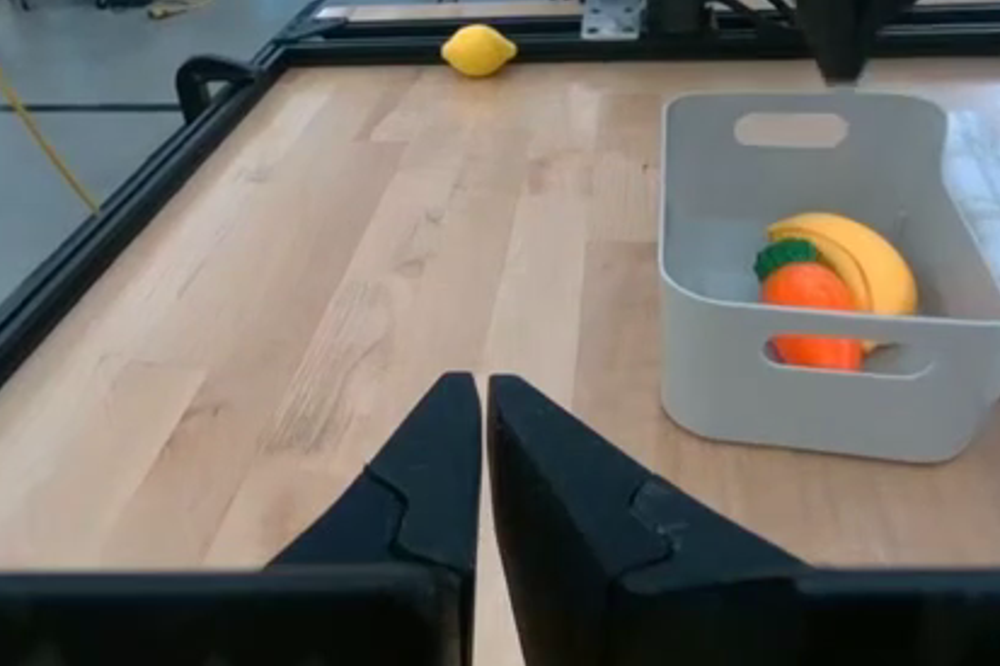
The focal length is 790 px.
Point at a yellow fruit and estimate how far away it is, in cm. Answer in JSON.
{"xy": [475, 52], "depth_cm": 69.5}
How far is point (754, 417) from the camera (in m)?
0.328
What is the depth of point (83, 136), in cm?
304.6
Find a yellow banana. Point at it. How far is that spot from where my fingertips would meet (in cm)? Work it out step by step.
Where the fingertips would meet: at (488, 416), depth: about 11.0 cm
Yellow banana: at (858, 250), depth: about 38.3 cm
Ahead = object depth - fingertip depth = 38.3 - 11.0 = 27.3 cm
Right of the fingertips: about 20.8 cm
Down from the fingertips: about -3.3 cm
Total distance = sqrt(ahead^2 + right^2 + down^2) = sqrt(27.3^2 + 20.8^2 + (-3.3)^2) = 34.5 cm
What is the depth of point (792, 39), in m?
0.661
